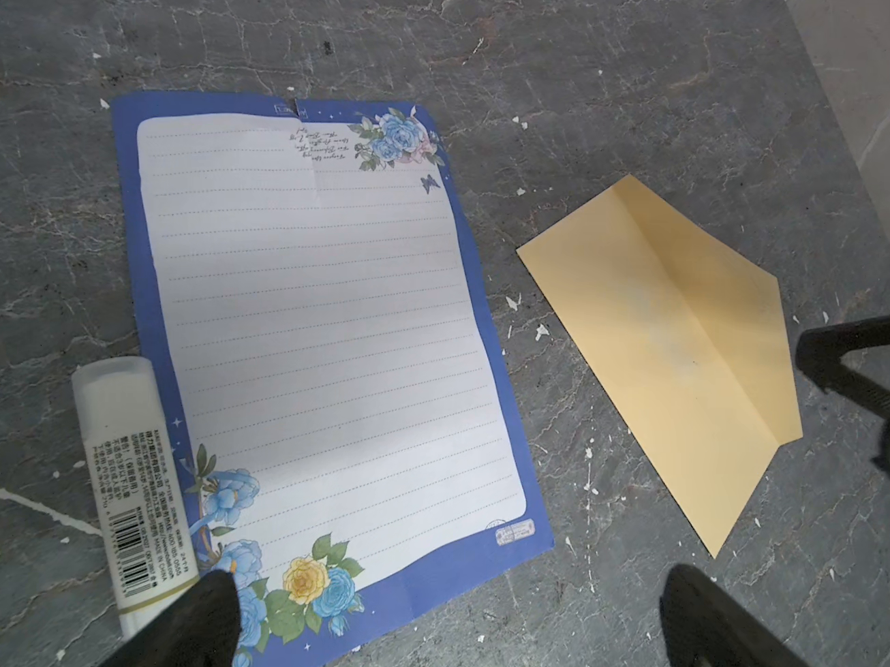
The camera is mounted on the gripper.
- Hit the long plain tan paper envelope from its left side, as seen in the image: would it move toward the picture's middle?
A) no
B) yes
- A
- If the image were flipped top to bottom before planning, on which side, right or left, would the long plain tan paper envelope appear?
A) right
B) left
- A
